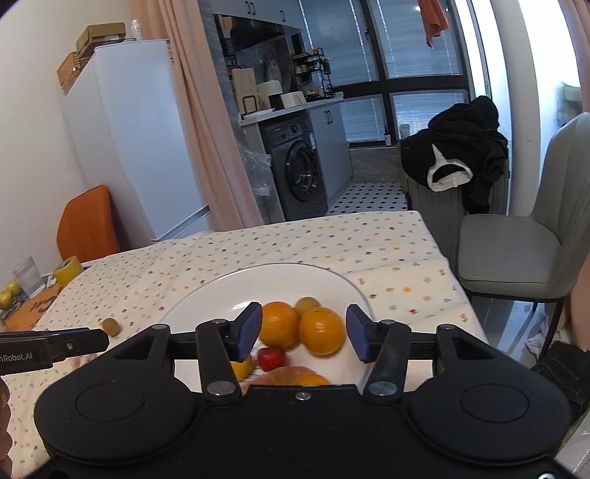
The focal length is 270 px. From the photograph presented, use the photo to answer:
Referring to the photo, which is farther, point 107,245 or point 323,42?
point 323,42

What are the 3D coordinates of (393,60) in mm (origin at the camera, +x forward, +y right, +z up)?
(2029, 826, 1692)

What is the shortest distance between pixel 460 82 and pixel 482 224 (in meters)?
1.788

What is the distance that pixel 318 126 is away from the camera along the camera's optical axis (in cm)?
208.9

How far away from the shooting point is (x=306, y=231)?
437 mm

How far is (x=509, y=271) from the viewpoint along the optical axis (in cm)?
64.0

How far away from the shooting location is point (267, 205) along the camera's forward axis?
1640 mm

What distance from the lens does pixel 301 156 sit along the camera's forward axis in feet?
6.184

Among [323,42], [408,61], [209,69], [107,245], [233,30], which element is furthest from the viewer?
[323,42]

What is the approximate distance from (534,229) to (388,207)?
1392 millimetres

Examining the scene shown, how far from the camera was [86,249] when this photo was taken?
100.5 centimetres

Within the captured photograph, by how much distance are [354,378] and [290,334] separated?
7.1 centimetres

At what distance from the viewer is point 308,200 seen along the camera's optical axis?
1987mm

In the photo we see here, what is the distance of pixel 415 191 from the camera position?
106.1cm

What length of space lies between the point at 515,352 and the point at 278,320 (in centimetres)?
112.2

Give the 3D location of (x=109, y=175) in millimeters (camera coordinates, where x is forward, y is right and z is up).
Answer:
(940, -837, 296)

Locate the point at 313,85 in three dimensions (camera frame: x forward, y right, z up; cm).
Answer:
(240.9, 9.1, 157.0)

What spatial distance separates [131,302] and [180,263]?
4.36 inches

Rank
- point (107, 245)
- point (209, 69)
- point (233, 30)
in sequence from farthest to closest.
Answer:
point (233, 30)
point (209, 69)
point (107, 245)

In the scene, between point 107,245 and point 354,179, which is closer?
point 107,245

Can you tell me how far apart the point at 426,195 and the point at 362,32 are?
81.68 inches

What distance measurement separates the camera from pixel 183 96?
1017 mm

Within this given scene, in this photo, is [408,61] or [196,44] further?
[408,61]
